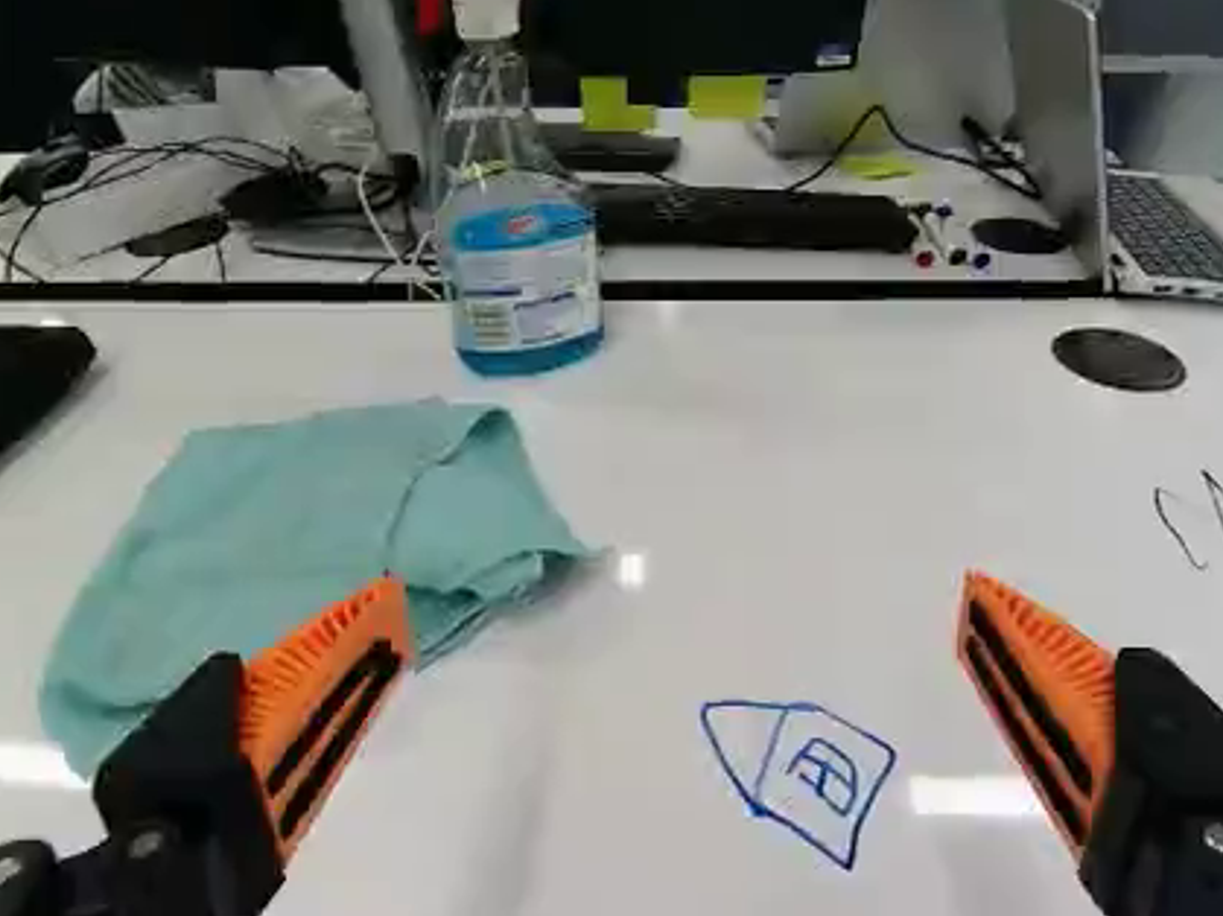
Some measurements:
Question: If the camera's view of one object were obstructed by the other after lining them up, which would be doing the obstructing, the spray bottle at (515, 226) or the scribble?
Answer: The scribble

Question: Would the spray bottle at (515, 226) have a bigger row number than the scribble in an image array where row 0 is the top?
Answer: No

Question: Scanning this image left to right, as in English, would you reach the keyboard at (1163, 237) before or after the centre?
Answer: After

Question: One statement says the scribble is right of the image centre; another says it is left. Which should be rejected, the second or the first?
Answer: The second

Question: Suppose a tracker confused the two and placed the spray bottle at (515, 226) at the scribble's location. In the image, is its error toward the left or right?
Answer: Right

